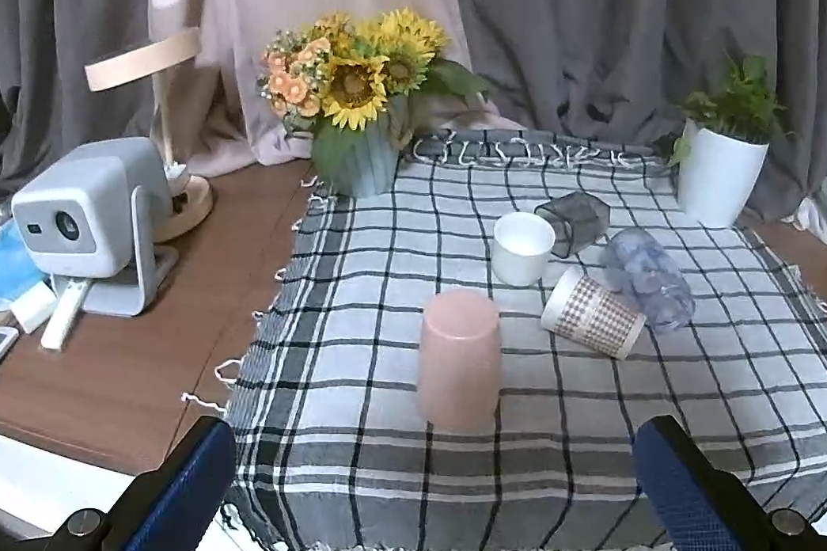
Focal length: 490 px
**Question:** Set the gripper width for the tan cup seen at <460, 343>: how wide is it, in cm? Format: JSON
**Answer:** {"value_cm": 6.4}

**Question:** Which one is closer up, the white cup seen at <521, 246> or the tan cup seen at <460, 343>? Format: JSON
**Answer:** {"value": "tan cup"}

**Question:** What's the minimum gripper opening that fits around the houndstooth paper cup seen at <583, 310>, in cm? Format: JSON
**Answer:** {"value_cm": 5.8}

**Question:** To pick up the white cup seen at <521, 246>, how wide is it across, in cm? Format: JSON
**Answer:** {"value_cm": 6.4}

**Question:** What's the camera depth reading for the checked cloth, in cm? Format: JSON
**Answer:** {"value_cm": 36.9}

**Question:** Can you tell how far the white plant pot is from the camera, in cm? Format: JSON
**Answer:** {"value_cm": 60.6}

